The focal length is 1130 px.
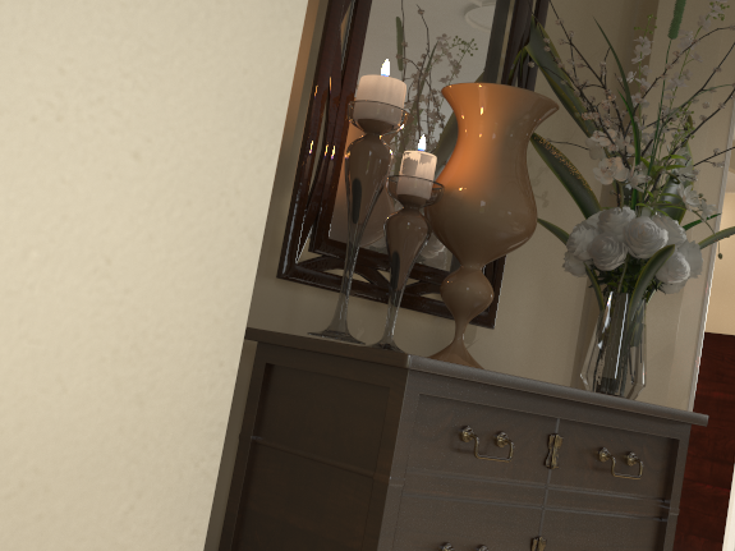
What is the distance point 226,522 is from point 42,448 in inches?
62.3

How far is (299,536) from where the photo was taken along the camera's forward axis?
185 centimetres

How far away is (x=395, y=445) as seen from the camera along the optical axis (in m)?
1.72

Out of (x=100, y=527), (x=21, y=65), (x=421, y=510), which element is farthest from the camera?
(x=421, y=510)

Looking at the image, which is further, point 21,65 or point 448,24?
point 448,24

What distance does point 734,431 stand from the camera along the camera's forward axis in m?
5.79

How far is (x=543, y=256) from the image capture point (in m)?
2.63

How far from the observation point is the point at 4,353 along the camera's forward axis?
431mm

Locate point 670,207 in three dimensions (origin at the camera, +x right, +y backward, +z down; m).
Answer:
(0.61, -2.32, -0.14)

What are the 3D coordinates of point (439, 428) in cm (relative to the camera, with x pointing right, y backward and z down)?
(11, -179, 24)

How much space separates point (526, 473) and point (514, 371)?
0.66m

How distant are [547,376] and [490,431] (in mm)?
816

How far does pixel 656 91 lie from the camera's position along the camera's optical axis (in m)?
2.78

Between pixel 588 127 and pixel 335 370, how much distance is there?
35.5 inches

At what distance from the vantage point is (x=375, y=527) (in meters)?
1.72

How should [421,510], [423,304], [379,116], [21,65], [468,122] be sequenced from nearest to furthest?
[21,65] < [421,510] < [379,116] < [468,122] < [423,304]

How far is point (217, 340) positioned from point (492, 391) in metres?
1.39

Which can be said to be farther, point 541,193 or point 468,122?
point 541,193

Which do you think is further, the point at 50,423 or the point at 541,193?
the point at 541,193

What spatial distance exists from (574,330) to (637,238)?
0.59 meters

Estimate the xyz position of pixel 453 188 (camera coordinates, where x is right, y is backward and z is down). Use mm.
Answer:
(158, -2109, -161)

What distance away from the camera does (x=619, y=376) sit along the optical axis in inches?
86.6

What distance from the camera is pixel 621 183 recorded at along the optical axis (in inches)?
87.3
